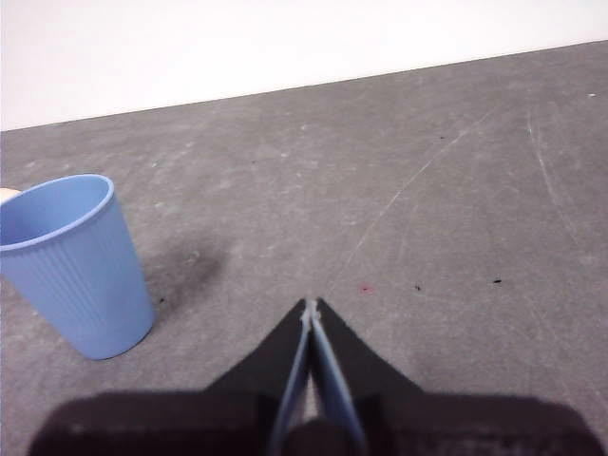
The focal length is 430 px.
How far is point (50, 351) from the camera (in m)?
0.30
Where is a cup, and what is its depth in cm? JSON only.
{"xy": [72, 267], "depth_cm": 23.2}
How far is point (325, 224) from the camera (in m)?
0.38
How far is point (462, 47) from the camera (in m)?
0.67
